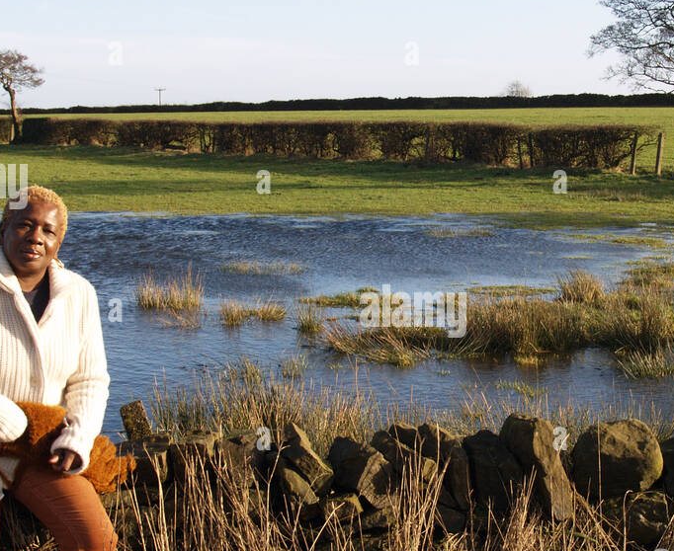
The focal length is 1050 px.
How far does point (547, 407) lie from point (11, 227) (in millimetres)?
4902

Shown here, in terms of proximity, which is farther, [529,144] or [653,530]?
[529,144]

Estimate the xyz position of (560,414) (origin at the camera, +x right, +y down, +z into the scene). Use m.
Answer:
(1.60, 0.99, 7.41)

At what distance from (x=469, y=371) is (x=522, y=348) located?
1.13m

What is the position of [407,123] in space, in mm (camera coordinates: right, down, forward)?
(2780, -5884, 41527)

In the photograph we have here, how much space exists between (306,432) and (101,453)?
2.51m

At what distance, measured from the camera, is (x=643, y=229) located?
933 inches

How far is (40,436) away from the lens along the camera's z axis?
4.07 m

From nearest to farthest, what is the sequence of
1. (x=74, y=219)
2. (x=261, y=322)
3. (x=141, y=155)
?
1. (x=261, y=322)
2. (x=74, y=219)
3. (x=141, y=155)

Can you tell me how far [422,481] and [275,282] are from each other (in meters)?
11.6

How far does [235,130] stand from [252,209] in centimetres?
1915

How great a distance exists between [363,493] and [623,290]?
10.1 m

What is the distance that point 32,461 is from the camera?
13.4 ft

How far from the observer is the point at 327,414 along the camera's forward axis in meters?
7.14

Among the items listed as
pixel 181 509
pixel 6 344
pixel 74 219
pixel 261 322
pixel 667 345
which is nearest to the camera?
pixel 6 344

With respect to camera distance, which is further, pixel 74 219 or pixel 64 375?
pixel 74 219

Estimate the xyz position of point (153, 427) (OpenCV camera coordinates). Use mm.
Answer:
(-1301, 1083, 7544)

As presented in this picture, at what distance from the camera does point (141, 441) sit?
5159 millimetres

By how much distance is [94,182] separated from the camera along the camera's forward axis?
36.2 metres

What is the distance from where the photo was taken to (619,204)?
94.0 ft

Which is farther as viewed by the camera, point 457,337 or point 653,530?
point 457,337

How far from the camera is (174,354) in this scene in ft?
37.3

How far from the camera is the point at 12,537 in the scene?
182 inches
